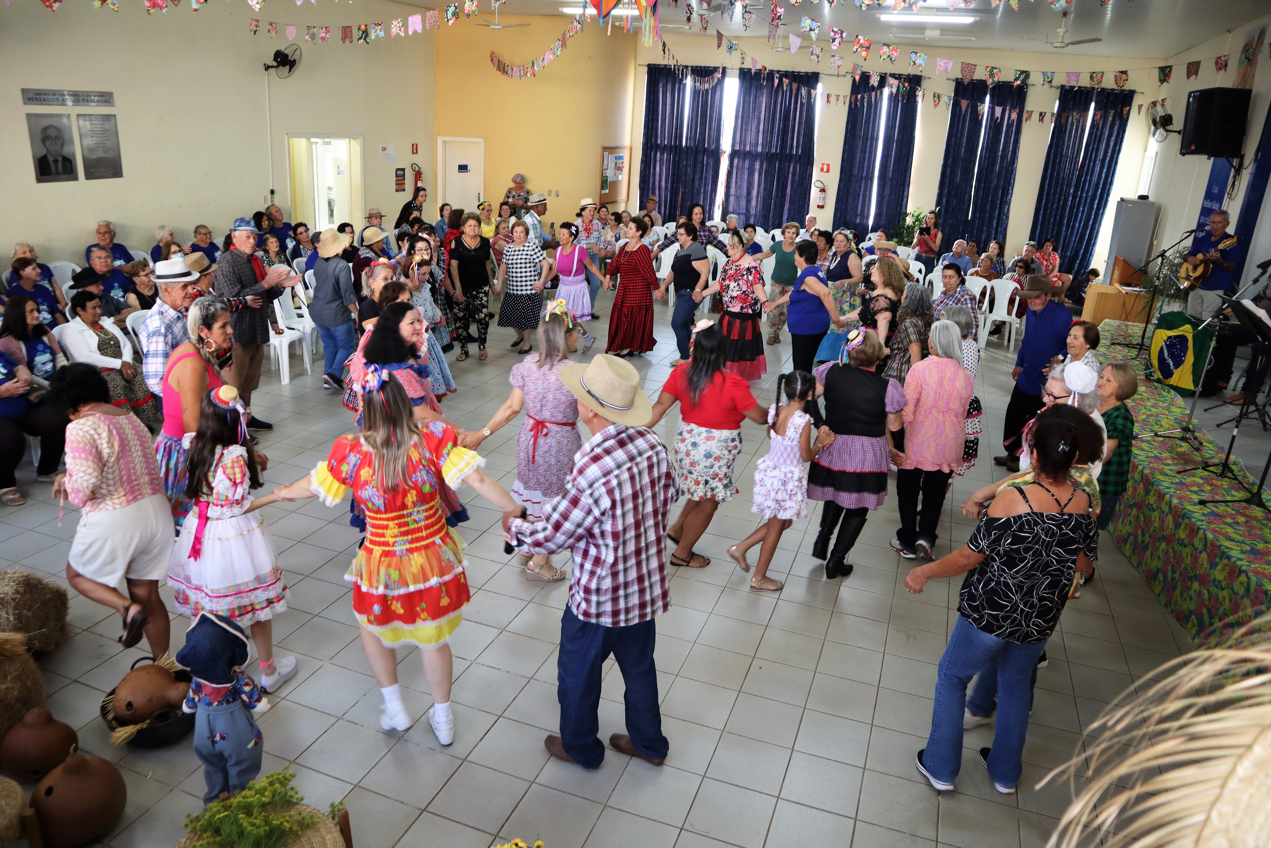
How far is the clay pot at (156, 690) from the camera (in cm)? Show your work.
Edges: (112, 707), (191, 677)
Actual size: about 32.5 cm
Apparent size = sqrt((191 - 112)^2 + (707 - 677)^2) = 85 px
Focal length: about 850 px
Depth = focal length * actual size / apparent size = 850 * 32.5 / 85 = 325.0 cm
